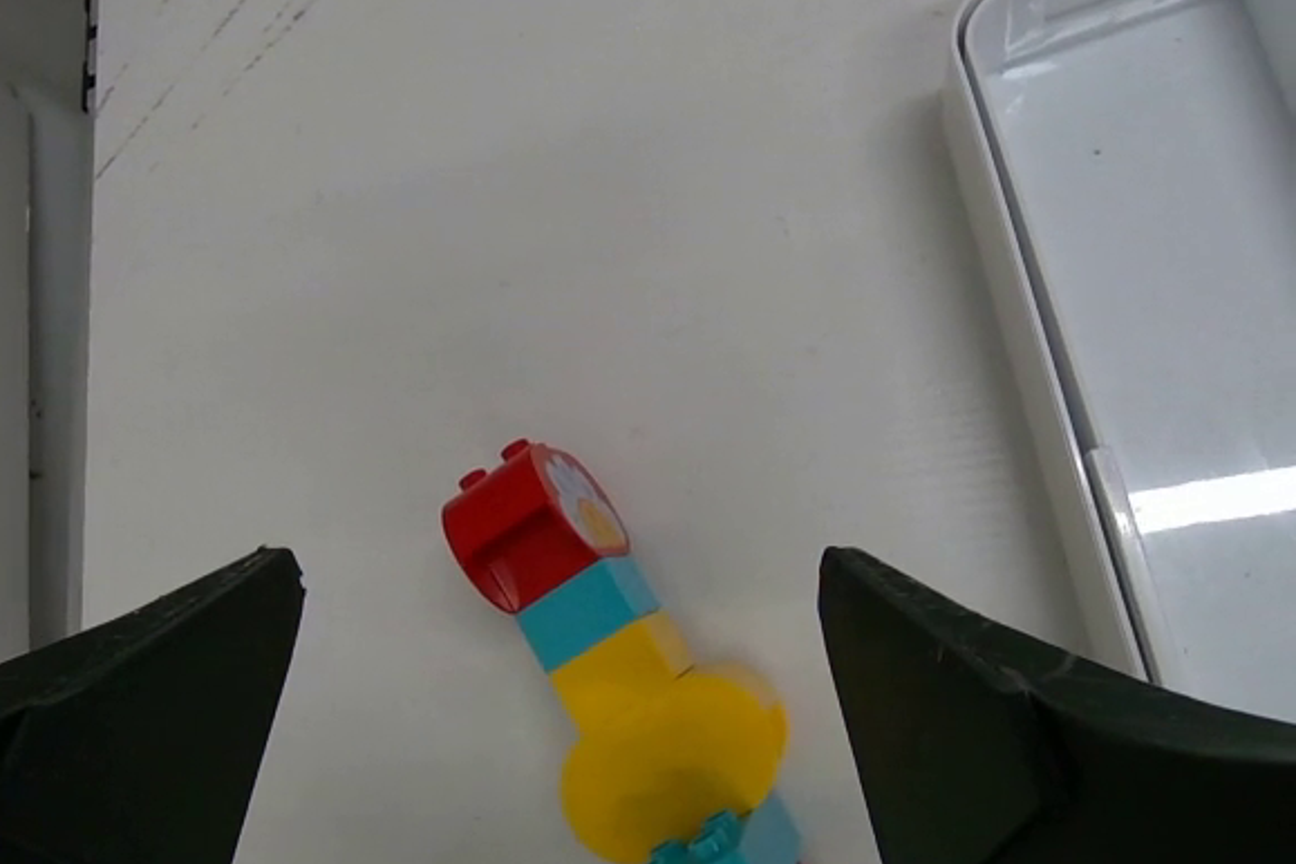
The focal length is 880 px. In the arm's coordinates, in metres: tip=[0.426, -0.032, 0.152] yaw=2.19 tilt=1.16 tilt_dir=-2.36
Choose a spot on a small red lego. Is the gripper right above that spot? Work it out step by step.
Small red lego: pixel (527, 524)
Spot straight below the gripper: (716, 621)
Error right in the picture ~ -0.039 m
Error up in the picture ~ 0.023 m
Picture right, in the arm's axes = (cos(yaw), sin(yaw)) = (cos(2.19), sin(2.19)) = (-0.580, 0.814)
Picture up, in the arm's axes = (-sin(yaw), cos(yaw)) = (-0.814, -0.580)
Move = error right * picture right + error up * picture up = -0.039 * (-0.580, 0.814) + 0.023 * (-0.814, -0.580) = (0.004, -0.045) m
Goal = tip + move = (0.426, -0.032) + (0.004, -0.045) = (0.430, -0.077) m
Length of the move = sqrt(0.004**2 + (-0.045)**2) = 0.045 m
Lined up (within 0.02 m)? 0.045 >= 0.02, so no
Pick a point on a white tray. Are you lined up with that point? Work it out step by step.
White tray: pixel (1120, 106)
Spot straight below the gripper: (716, 621)
Error right in the picture ~ 0.127 m
Error up in the picture ~ 0.142 m
Picture right, in the arm's axes = (cos(yaw), sin(yaw)) = (cos(2.19), sin(2.19)) = (-0.580, 0.814)
Picture up, in the arm's axes = (-sin(yaw), cos(yaw)) = (-0.814, -0.580)
Move = error right * picture right + error up * picture up = 0.127 * (-0.580, 0.814) + 0.142 * (-0.814, -0.580) = (-0.189, 0.021) m
Goal = tip + move = (0.426, -0.032) + (-0.189, 0.021) = (0.237, -0.011) m
Length of the move = sqrt((-0.189)**2 + 0.021**2) = 0.190 m
Lined up (within 0.02 m)? 0.190 >= 0.02, so no
